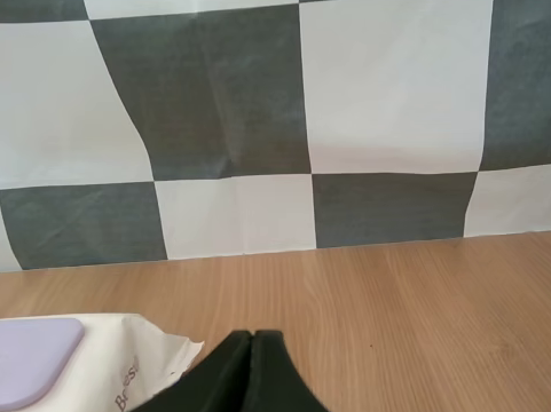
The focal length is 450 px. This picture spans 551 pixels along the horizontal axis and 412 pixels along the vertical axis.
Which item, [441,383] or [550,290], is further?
[550,290]

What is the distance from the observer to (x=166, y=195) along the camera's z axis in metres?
0.451

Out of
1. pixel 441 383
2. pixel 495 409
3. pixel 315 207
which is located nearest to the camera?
pixel 495 409

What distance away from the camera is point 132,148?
430 mm

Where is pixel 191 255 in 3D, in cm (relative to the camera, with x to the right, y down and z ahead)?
(-8.7, 5.3, 47.1)

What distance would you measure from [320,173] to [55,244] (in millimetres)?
283

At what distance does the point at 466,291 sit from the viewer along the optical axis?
37.6 centimetres

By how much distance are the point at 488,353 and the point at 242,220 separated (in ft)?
0.845

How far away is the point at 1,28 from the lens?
0.368 metres

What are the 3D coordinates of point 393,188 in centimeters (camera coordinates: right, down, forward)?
(11.6, -1.7, 42.8)

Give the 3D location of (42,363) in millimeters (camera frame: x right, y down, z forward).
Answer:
(-120, 82, 234)

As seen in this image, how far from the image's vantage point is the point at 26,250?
47.3 centimetres

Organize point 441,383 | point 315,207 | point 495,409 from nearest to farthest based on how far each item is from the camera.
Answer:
point 495,409 < point 441,383 < point 315,207

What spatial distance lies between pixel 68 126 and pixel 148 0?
14.6 cm

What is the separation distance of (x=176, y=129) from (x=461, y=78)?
252 millimetres

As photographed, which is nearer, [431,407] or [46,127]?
[431,407]

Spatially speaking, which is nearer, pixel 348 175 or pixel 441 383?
pixel 441 383

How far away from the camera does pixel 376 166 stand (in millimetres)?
416

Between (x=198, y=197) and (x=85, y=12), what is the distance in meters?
0.183

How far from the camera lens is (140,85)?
0.381 metres

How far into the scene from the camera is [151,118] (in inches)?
15.91

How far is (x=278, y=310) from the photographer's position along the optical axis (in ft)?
1.235

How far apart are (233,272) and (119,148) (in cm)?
16.0
